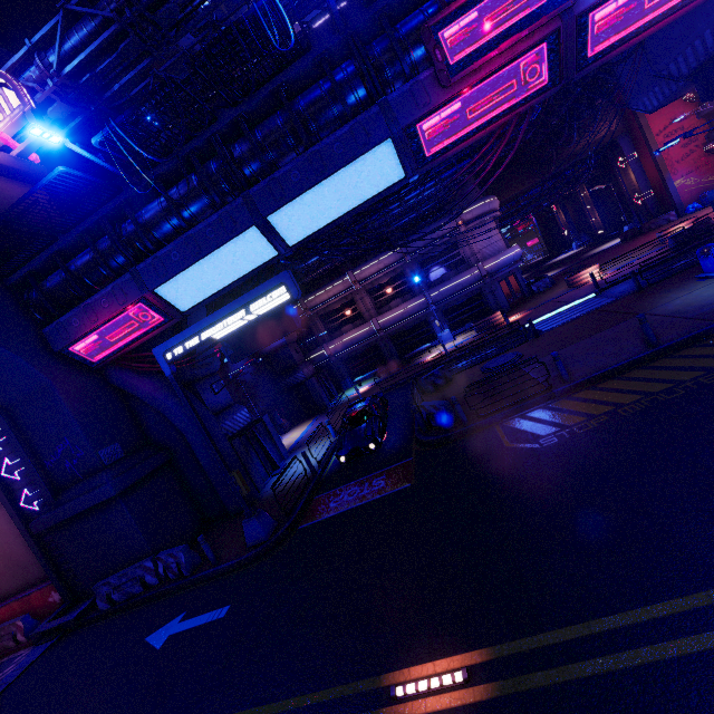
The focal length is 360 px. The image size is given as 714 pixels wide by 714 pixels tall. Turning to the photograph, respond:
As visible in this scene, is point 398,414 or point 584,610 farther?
point 398,414

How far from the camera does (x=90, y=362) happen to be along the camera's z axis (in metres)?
14.7

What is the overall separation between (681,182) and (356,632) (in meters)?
43.2

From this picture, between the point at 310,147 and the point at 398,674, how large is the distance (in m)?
12.8

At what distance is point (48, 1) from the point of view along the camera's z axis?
1199 inches

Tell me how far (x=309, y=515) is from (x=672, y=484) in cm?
995

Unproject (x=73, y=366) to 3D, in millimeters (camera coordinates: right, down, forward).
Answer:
(-11501, 384, 14461)

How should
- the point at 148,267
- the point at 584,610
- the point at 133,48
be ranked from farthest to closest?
the point at 133,48 → the point at 148,267 → the point at 584,610

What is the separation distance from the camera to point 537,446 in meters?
9.50

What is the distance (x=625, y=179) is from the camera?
117 feet

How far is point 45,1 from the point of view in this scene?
30500 millimetres

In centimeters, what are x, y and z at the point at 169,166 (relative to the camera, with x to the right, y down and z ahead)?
(-616, -623, 1170)

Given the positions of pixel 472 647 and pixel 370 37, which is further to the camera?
pixel 370 37

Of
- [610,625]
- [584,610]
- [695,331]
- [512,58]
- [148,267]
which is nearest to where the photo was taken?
[610,625]

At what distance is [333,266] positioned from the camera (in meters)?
28.7

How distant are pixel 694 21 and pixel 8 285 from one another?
25.4 m

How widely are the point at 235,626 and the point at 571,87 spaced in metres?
31.8

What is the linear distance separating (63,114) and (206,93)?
47.4ft

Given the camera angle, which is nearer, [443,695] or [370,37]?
[443,695]

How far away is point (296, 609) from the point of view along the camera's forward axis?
319 inches

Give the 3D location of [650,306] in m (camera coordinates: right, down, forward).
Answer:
(12.06, -2.08, 14.64)

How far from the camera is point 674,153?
31.3 m

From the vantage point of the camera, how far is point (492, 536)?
7.28 meters
